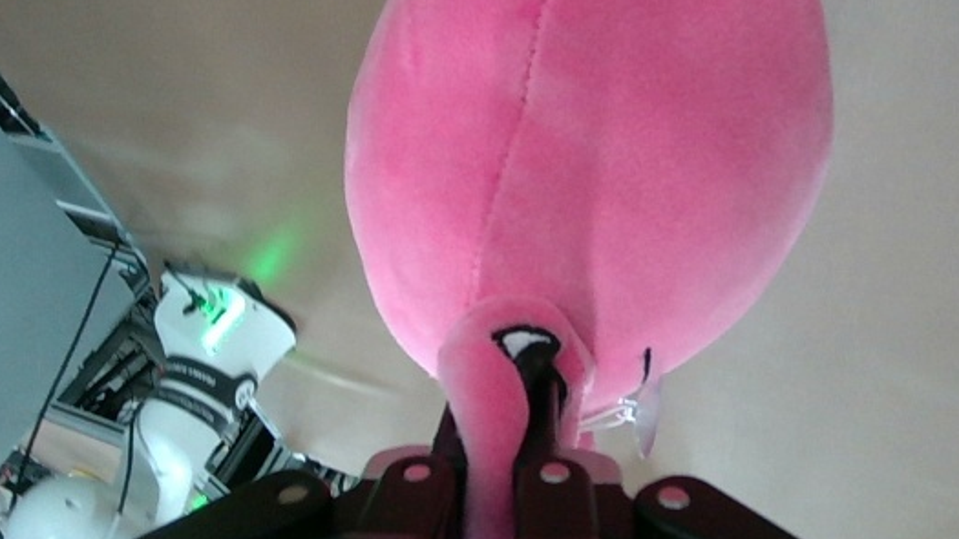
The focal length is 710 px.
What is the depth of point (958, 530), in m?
0.855
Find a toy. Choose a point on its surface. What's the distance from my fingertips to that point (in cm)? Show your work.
Where the fingertips would meet: at (503, 451), depth ≈ 16.4 cm
Toy: at (589, 86), depth ≈ 14.8 cm
Forward = object depth - fingertip depth = 14.8 - 16.4 = -1.6 cm
Right of the fingertips ≈ 1.9 cm
Down from the fingertips ≈ -8.2 cm
Distance = √(forward² + right² + down²) = √((-1.6)² + 1.9² + (-8.2)²) = 8.6 cm
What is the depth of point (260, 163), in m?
0.765
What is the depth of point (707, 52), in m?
0.152
